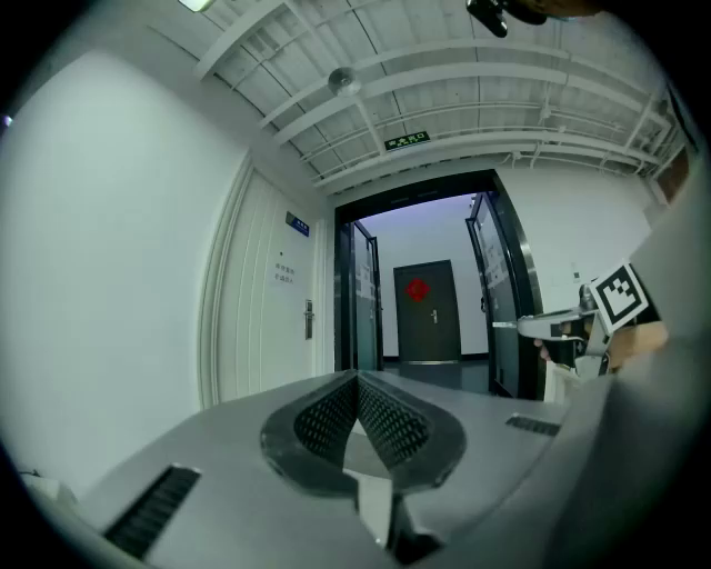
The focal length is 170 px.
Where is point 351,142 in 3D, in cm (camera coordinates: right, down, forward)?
(-2.1, -146.9, 142.5)

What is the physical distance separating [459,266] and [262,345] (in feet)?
13.61

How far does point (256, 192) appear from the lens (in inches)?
41.42

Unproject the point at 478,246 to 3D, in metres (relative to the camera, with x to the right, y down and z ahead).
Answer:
(1.656, -0.517, 1.902)

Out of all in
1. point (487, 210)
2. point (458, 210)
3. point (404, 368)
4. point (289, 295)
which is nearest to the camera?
point (289, 295)

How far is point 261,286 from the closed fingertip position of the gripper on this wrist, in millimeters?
1128

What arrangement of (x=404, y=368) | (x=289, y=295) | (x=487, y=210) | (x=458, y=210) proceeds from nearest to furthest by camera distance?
1. (x=289, y=295)
2. (x=487, y=210)
3. (x=404, y=368)
4. (x=458, y=210)

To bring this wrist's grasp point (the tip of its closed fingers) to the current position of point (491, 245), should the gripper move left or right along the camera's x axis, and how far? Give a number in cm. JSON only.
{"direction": "right", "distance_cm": 152.8}

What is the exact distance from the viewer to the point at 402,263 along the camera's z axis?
415.8 cm

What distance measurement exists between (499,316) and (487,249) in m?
0.80

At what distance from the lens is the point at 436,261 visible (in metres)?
3.83

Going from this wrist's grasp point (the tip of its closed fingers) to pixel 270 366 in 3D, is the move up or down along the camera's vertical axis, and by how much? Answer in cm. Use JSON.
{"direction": "down", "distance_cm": 49.2}

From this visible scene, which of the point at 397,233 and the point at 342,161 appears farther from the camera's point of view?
the point at 397,233

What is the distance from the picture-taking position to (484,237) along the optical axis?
168.5 cm

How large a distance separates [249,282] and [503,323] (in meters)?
2.30

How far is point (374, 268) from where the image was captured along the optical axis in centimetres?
248.0

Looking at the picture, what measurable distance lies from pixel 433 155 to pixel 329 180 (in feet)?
3.75

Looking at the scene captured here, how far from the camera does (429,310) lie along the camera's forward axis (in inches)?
144.45

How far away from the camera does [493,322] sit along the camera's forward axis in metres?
1.63

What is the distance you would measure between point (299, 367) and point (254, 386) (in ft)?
1.33

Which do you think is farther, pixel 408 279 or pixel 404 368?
pixel 408 279

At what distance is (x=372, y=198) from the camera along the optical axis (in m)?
1.91

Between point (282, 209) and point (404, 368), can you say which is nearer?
point (282, 209)

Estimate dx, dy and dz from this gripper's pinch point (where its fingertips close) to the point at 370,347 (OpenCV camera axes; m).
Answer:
(0.198, 0.710, 1.859)

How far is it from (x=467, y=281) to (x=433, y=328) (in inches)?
52.86

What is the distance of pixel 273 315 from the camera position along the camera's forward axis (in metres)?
1.10

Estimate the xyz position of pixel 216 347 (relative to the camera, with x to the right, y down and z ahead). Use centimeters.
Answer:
(-70.4, 32.0, 68.8)
